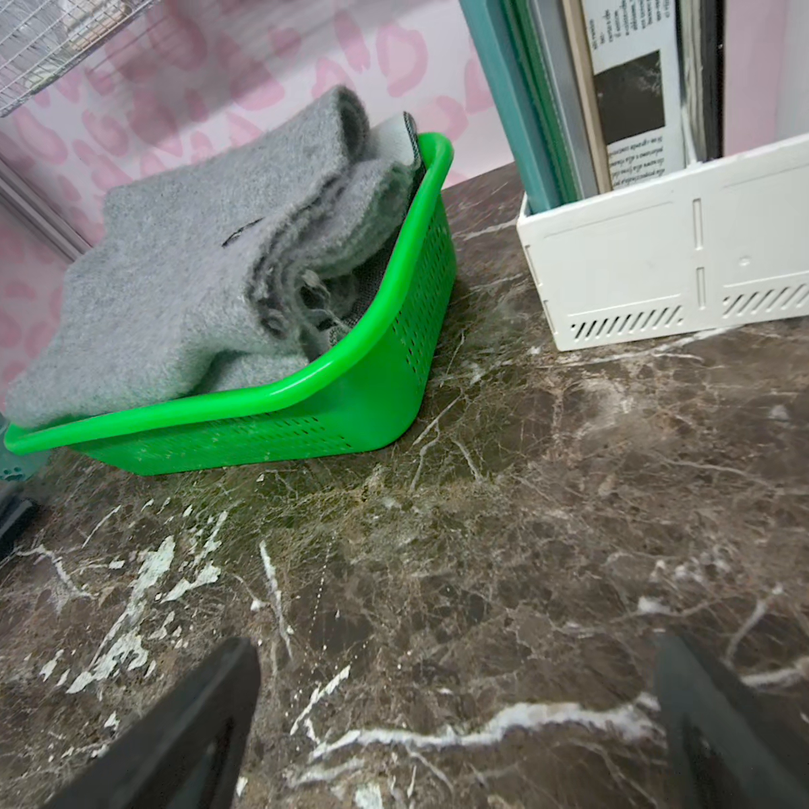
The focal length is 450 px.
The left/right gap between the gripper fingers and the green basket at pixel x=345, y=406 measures 2.4 in to the left.
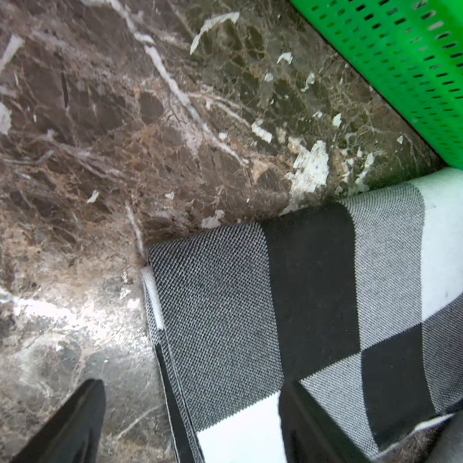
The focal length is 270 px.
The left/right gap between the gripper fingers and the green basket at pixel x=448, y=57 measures 5.7 in to the right.
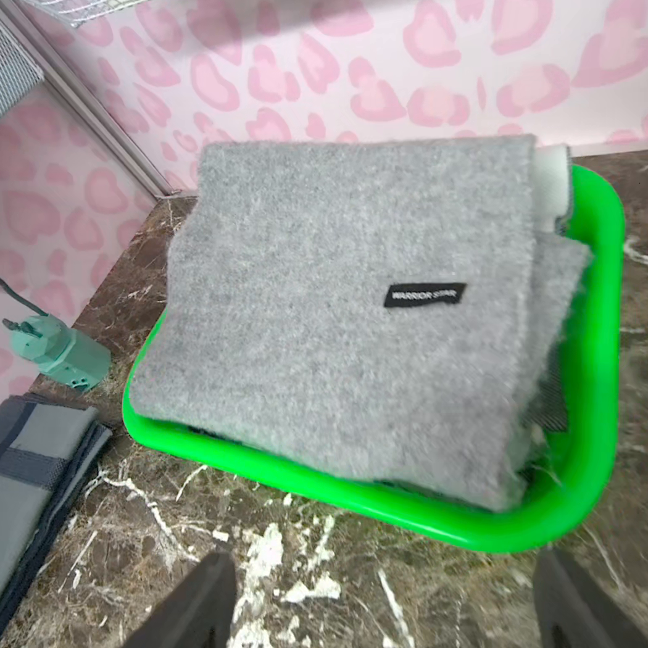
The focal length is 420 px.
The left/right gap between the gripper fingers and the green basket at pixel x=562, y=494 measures 3.5 in to the right.
